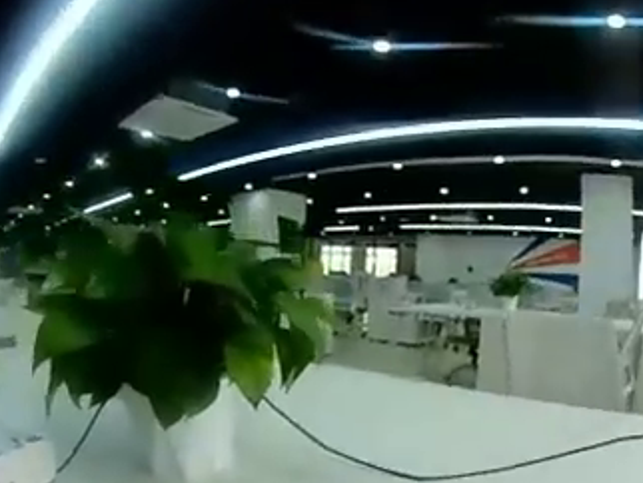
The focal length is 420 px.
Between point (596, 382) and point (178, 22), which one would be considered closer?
point (596, 382)

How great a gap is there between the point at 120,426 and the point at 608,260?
196.82 inches

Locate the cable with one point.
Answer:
(518, 466)

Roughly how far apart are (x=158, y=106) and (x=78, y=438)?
145.63 inches

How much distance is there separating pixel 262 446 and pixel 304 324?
0.805ft

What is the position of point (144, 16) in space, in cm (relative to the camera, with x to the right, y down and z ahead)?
(-136.1, -176.4, 268.7)

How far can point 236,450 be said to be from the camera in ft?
1.759

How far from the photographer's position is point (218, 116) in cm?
397.1

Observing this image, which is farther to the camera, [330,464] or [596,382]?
[596,382]

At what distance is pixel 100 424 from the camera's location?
1.948 feet

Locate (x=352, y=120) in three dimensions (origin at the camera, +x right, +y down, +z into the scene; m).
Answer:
(0.291, -1.281, 4.323)

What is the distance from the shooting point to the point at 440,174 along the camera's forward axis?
493.1 centimetres

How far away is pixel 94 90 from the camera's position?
3522 millimetres

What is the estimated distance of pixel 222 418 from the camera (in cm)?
47.5

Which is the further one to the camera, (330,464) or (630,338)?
(630,338)

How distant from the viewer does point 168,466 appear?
42.6cm

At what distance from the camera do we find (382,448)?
21.61 inches

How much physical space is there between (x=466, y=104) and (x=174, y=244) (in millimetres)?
3954
